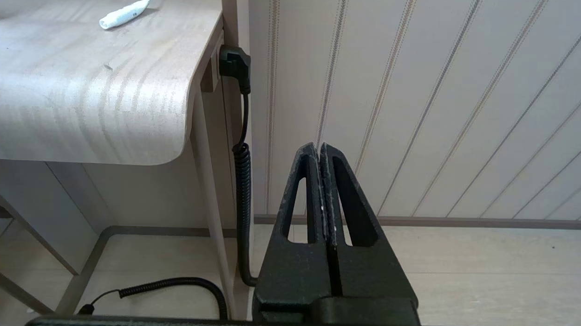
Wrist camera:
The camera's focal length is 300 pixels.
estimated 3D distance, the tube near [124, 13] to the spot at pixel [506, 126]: 32in
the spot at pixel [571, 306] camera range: 35in
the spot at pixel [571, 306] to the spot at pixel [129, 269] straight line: 54in
